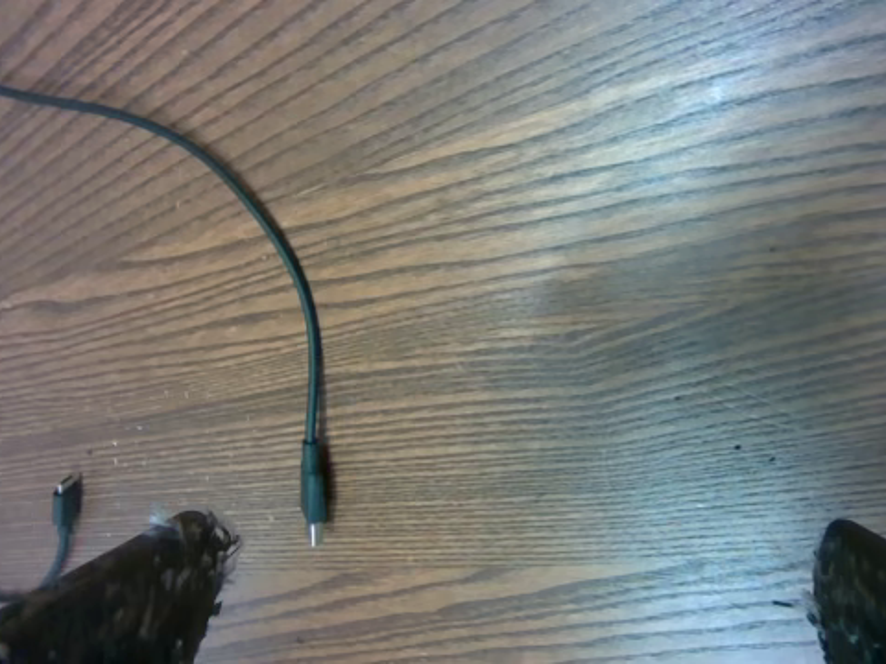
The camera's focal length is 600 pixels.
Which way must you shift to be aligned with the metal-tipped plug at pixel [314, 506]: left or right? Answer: left
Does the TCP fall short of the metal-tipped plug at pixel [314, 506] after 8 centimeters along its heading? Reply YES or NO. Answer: YES
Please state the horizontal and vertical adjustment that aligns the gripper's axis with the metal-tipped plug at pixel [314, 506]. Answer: left by 9.3 centimeters / down by 10.6 centimeters
